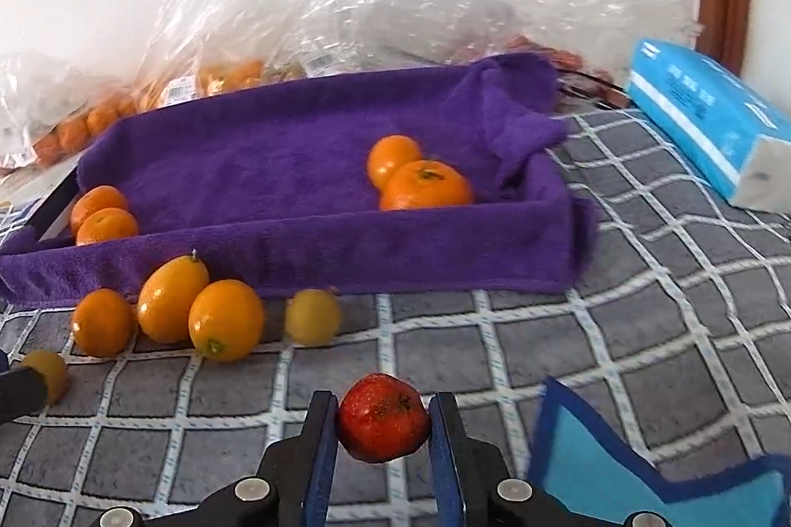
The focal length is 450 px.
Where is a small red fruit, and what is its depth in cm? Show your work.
Pixel: (384, 425)
Endpoints: (362, 378), (397, 457)
Size in the image = √((397 − 362)² + (457 − 378)²) = 86 px
True size ≈ 2.2 cm
Depth = focal length × true size / size in the image = 450 × 2.2 / 86 = 11.5 cm
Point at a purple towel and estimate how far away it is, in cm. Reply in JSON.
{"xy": [256, 178], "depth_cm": 28.2}
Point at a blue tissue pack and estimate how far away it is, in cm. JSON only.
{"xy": [744, 146], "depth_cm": 18.8}
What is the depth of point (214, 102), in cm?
33.7
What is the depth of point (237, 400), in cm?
16.6
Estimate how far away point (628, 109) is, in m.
0.30
